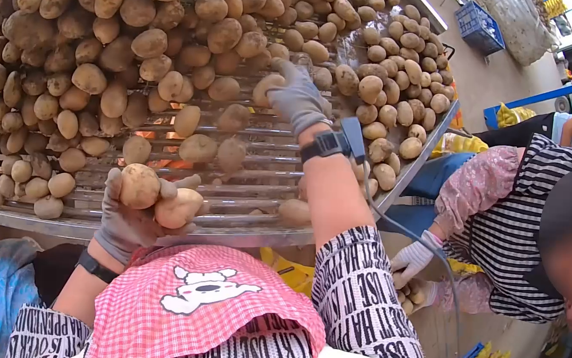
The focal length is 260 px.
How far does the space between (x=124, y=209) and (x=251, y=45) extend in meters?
0.36

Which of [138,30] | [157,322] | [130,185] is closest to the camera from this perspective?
[157,322]

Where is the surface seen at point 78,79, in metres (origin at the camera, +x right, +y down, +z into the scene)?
(-0.331, -0.163, 0.303)

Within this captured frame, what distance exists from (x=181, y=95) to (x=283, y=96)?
7.60 inches

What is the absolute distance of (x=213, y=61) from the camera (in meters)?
0.46

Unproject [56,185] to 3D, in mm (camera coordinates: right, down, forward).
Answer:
(-436, 19, 361)

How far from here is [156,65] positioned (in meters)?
0.36

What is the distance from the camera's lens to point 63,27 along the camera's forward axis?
247mm

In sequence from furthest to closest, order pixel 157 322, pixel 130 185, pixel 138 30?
pixel 138 30
pixel 130 185
pixel 157 322

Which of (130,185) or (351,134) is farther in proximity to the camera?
(351,134)

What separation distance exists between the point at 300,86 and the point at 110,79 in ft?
1.10

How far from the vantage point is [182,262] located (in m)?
0.31

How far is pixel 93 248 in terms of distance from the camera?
11.66 inches

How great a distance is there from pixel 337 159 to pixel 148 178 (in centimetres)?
25.2

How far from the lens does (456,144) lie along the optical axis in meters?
1.25

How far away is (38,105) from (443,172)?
1137mm

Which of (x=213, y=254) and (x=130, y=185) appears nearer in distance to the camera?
(x=130, y=185)

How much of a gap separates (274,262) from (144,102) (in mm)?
801

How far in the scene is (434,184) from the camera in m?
0.85

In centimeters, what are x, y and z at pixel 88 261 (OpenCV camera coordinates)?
(-27.4, 12.5, 28.1)

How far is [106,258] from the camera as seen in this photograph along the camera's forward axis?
0.30 m

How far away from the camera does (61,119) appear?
322mm
